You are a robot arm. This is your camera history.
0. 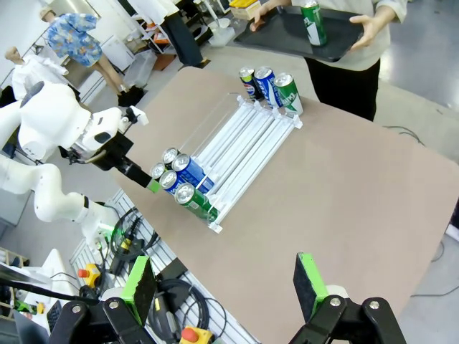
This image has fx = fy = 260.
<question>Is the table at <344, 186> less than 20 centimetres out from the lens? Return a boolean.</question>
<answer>False</answer>
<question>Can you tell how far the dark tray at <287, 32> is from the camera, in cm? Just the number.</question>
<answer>72.1</answer>
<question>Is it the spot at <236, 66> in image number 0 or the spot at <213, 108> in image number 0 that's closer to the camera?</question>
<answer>spot at <213, 108> in image number 0</answer>
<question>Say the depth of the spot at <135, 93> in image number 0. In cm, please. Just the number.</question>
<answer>298.6</answer>
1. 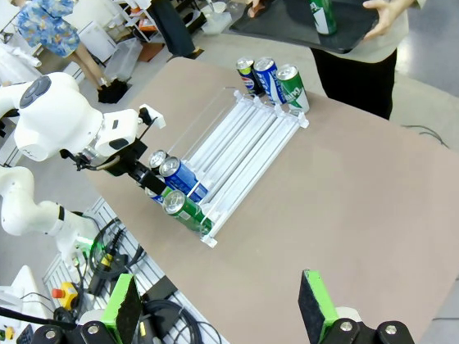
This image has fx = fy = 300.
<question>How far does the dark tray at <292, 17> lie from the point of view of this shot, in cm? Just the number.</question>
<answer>73.7</answer>
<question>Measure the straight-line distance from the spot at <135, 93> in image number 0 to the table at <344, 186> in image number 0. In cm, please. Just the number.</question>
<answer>301.5</answer>
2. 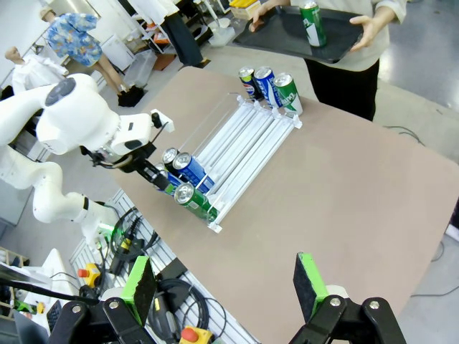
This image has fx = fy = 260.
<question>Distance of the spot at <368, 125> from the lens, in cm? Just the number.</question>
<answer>61.2</answer>
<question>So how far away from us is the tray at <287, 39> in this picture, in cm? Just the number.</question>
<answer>68.5</answer>
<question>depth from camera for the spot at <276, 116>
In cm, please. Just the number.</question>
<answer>74.7</answer>
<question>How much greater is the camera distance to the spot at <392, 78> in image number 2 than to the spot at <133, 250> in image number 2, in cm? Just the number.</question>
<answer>69.6</answer>
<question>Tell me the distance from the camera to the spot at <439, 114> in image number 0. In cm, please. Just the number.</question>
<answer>134.5</answer>
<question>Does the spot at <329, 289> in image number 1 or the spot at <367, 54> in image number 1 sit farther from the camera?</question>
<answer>spot at <367, 54> in image number 1</answer>
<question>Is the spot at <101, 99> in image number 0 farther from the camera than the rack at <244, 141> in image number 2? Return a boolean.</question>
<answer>True</answer>
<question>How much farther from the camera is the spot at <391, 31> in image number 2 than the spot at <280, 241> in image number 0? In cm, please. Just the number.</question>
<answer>124.9</answer>
